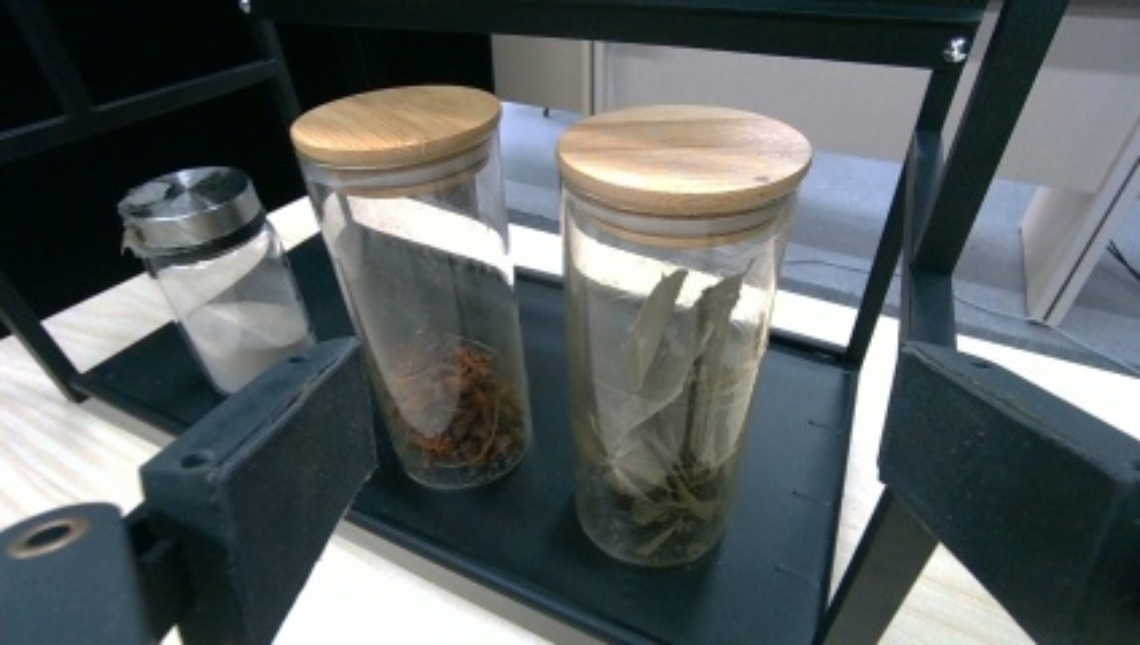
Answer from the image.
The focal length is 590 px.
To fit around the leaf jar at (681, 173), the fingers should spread 6.1 centimeters.
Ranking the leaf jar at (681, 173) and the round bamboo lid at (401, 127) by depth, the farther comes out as the round bamboo lid.
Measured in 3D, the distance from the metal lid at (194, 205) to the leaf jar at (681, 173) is 22.3 centimeters.
